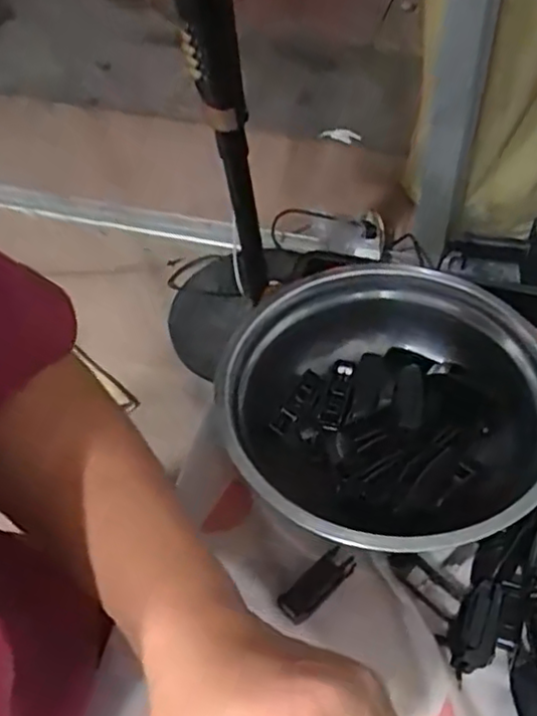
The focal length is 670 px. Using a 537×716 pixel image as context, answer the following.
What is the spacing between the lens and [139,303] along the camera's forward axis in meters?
1.36

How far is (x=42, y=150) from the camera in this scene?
1.77 m

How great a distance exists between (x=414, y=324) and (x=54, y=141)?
1.55 m

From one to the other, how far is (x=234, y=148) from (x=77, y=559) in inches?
30.29

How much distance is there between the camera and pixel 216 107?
2.963ft

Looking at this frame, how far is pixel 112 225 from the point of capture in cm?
144.7

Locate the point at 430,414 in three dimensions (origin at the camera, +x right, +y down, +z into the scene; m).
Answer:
(0.105, 0.037, 0.418)

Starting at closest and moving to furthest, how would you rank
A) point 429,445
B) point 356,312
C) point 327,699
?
1. point 327,699
2. point 429,445
3. point 356,312

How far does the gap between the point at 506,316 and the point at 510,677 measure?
0.22 metres

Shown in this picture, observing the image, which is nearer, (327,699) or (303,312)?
(327,699)

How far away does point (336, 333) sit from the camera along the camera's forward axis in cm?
46.3

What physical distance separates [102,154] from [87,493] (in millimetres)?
1589

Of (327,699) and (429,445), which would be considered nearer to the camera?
(327,699)

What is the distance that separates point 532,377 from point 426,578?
0.14 m

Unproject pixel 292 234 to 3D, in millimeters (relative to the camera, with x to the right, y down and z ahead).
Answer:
(54, -250, 1393)

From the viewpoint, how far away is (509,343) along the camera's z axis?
0.42 metres

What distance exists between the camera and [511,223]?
131.1cm

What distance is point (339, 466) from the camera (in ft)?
1.32

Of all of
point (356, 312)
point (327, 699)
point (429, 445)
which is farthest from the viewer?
point (356, 312)

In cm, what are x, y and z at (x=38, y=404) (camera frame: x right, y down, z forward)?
(-10.5, 2.3, 32.4)

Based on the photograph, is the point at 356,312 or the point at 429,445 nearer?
the point at 429,445

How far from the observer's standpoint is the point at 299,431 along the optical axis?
0.42 metres

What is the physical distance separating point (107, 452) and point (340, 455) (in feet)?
0.51
